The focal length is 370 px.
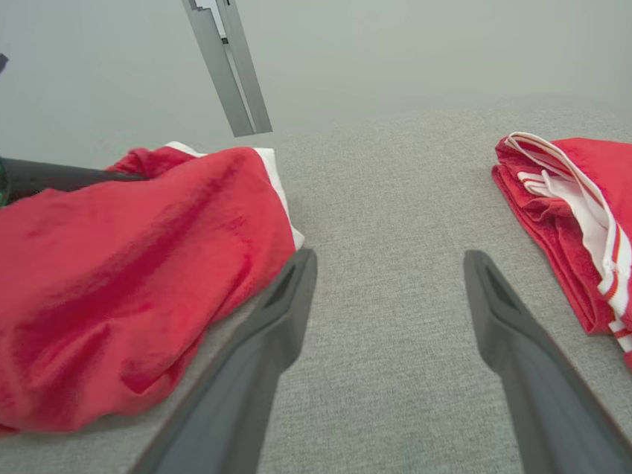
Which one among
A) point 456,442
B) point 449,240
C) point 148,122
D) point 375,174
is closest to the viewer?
point 456,442

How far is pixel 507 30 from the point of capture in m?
0.60

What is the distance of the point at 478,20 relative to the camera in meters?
0.60

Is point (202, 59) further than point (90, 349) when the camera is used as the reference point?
Yes

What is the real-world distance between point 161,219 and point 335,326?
111mm

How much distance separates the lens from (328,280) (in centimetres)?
23.2

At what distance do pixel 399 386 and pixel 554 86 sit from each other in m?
0.75

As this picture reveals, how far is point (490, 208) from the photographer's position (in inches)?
9.98

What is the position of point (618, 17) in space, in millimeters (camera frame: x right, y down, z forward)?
(548, -404, 574)

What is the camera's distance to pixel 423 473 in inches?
5.97

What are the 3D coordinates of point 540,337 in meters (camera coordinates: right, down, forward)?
(0.047, 0.022, 0.072)

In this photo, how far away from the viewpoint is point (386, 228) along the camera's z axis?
10.12 inches

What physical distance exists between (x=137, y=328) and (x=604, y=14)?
0.84 meters

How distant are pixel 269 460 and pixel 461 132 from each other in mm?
319

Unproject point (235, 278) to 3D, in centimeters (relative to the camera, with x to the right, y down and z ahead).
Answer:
(-4.5, 2.4, 22.2)

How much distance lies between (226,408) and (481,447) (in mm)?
138

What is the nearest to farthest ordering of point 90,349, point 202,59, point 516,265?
point 90,349 → point 516,265 → point 202,59

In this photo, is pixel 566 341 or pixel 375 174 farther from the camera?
pixel 375 174

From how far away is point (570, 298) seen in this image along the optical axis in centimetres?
18.6

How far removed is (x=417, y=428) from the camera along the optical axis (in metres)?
0.16

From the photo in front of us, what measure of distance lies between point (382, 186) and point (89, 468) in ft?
0.80

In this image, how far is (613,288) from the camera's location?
0.499ft

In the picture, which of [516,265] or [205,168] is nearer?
[516,265]
